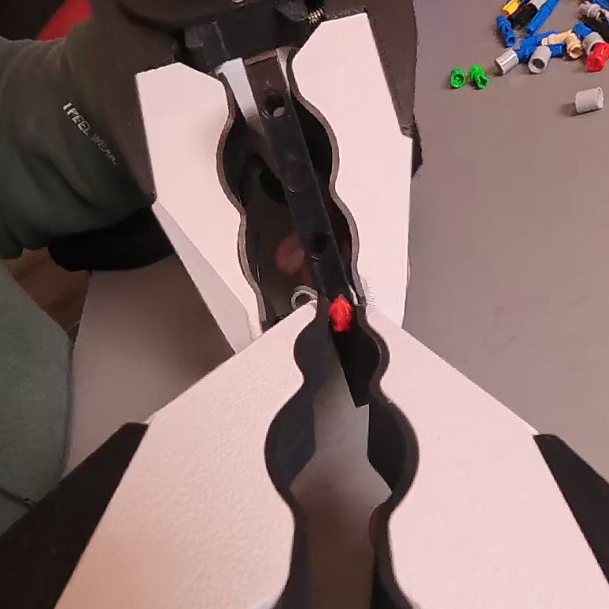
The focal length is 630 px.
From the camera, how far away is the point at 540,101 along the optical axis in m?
0.258

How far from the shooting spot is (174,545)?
0.075 m

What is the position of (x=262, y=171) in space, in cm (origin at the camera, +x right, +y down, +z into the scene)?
(-1.4, -4.7, 23.8)

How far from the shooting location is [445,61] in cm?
32.6

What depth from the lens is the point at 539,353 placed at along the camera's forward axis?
180mm

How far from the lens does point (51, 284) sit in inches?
18.06

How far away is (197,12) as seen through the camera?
7.59 inches

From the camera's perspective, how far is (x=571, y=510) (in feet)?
0.252

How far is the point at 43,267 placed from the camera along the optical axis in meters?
0.481

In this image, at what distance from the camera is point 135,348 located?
1.067 feet
